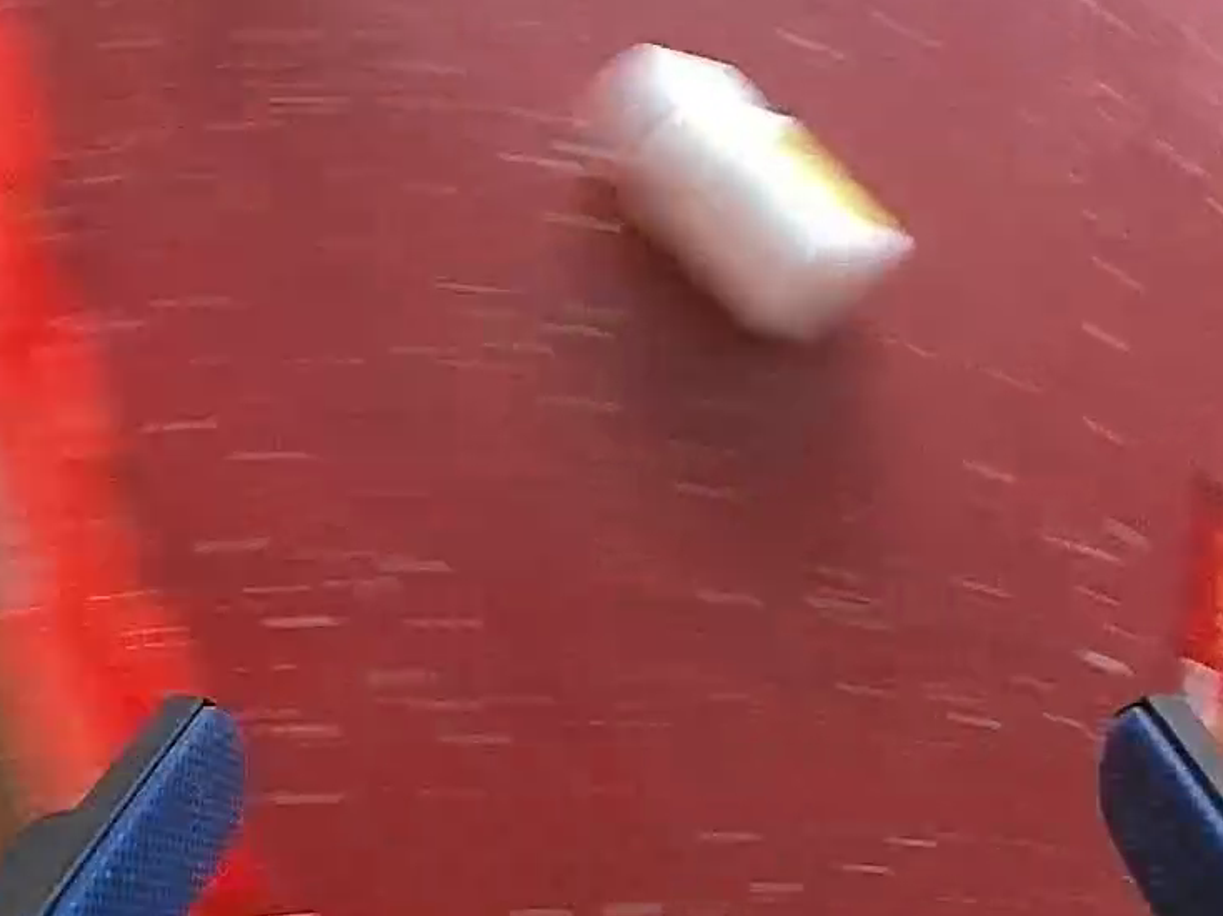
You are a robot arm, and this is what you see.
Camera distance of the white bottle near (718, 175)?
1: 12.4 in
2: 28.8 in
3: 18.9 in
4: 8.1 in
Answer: 4
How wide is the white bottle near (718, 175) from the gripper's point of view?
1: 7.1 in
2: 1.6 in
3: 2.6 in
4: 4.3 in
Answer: 2
